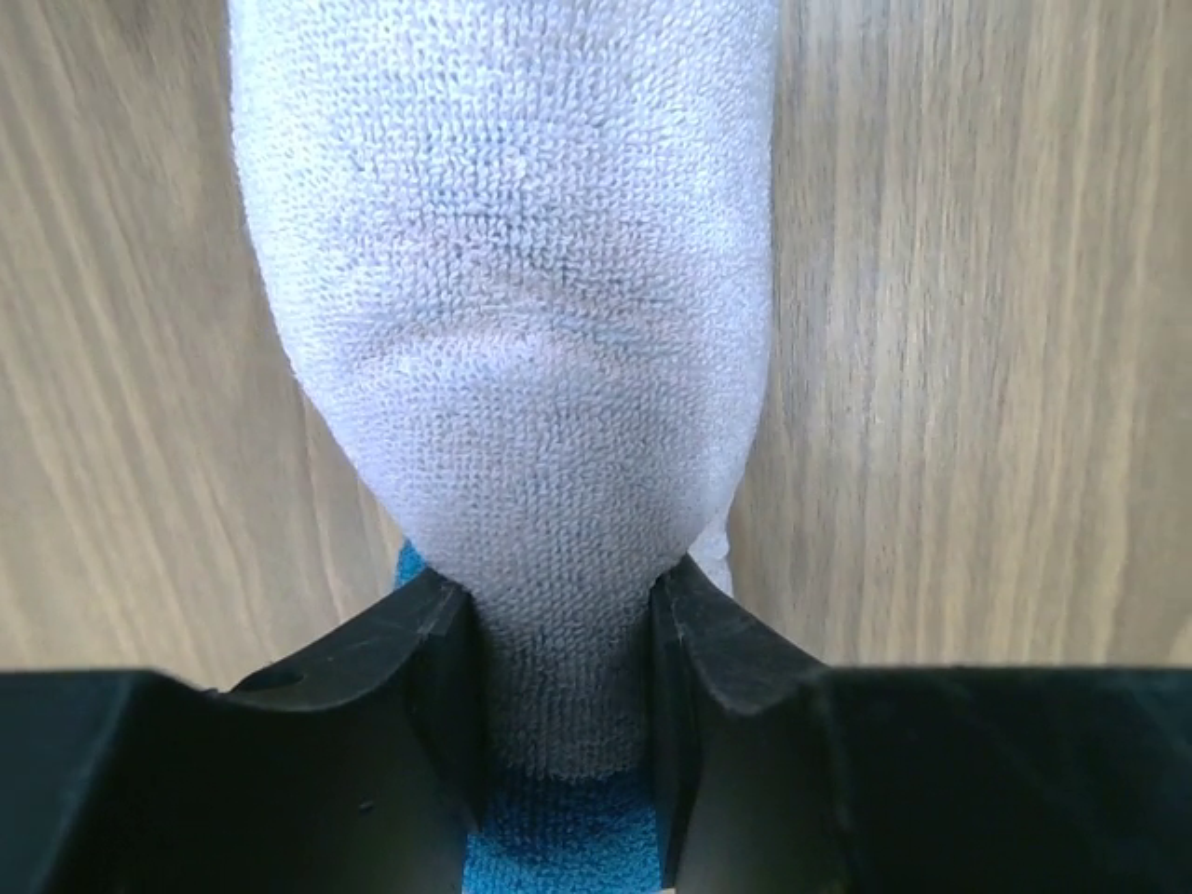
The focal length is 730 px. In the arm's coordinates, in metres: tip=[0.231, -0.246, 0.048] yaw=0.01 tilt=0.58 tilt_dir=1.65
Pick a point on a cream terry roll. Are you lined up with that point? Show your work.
Cream terry roll: at (501, 280)
Going straight down, the gripper lands at: (572, 536)
Offset right in the picture ≈ -0.004 m
Offset up in the picture ≈ 0.054 m
Picture right, in the arm's axes = (cos(yaw), sin(yaw)) = (cos(0.01), sin(0.01)) = (1.000, 0.010)
Picture up, in the arm's axes = (-sin(yaw), cos(yaw)) = (-0.010, 1.000)
Move = offset right × picture right + offset up × picture up = -0.004 × (1.000, 0.010) + 0.054 × (-0.010, 1.000) = (-0.005, 0.054) m
New position = tip + move = (0.231, -0.246) + (-0.005, 0.054) = (0.226, -0.192) m
Length of the move = √((-0.005)² + 0.054²) = 0.054 m
Lined up (within 0.02 m)? 0.054 ≥ 0.02, so no
